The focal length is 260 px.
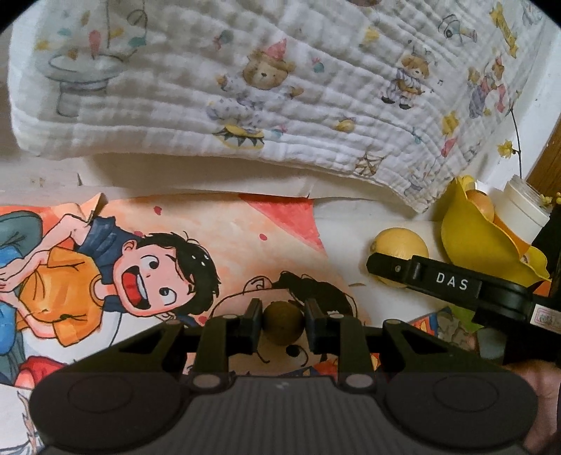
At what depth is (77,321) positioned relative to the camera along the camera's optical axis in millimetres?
120

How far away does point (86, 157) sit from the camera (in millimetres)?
128

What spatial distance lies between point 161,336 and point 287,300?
0.393 ft

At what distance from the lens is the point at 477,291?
0.111 meters

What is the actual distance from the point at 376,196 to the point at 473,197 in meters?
0.140

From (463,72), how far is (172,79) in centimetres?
24.6

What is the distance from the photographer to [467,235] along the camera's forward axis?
0.267 meters

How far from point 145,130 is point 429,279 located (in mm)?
176

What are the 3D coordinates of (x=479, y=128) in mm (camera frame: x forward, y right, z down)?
(215, 228, -133)

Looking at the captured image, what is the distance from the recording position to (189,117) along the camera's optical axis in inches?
4.76

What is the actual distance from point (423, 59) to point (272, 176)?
167 millimetres

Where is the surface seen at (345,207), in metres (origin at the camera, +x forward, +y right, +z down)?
(0.292, 0.072, -0.041)

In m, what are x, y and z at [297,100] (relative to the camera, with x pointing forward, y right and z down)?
(0.153, 0.010, -0.094)

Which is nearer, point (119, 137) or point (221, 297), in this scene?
point (119, 137)

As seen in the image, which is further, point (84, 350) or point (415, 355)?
point (84, 350)

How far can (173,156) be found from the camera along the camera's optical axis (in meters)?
0.157

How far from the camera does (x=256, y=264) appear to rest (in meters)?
0.209

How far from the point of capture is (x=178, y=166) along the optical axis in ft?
0.543

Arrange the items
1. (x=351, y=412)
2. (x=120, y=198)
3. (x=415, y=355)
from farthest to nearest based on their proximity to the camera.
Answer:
(x=120, y=198), (x=415, y=355), (x=351, y=412)

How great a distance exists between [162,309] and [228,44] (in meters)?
0.165

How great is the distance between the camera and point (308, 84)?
0.479 ft

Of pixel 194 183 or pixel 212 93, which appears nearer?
pixel 212 93

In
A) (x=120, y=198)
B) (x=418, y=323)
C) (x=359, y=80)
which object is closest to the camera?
(x=359, y=80)
